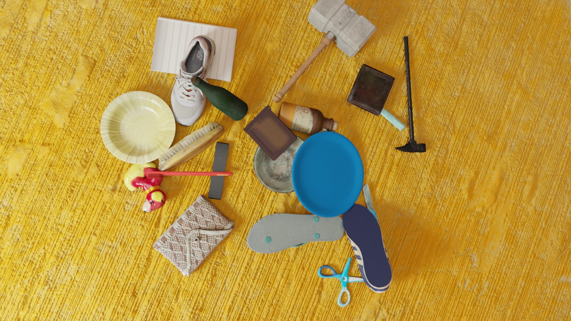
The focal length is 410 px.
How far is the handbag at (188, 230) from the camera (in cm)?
105.3
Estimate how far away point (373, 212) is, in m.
1.107
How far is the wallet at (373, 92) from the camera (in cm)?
111.4
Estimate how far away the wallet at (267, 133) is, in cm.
104.3
